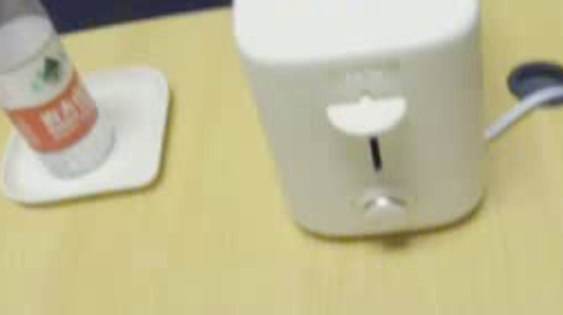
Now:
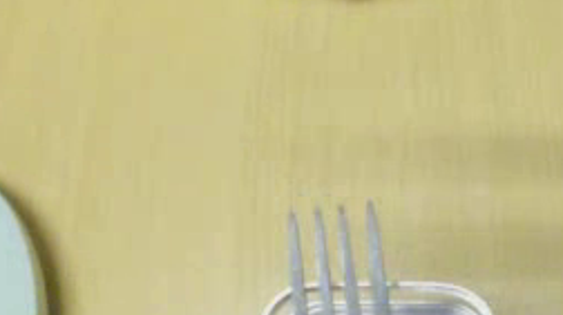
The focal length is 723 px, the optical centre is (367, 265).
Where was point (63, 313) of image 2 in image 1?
out of view
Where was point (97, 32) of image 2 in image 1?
[159, 269]
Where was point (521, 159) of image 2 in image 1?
out of view
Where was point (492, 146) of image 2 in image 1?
out of view
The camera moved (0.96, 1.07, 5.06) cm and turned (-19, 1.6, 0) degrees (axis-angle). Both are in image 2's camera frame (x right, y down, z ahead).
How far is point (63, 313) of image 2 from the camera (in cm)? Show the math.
In image 1: out of view, so can't triangulate
Depth ≈ 33.9 cm
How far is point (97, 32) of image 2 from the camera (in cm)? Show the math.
In image 1: (159, 269)
Lens distortion: too large to triangulate
Depth ≈ 38.7 cm
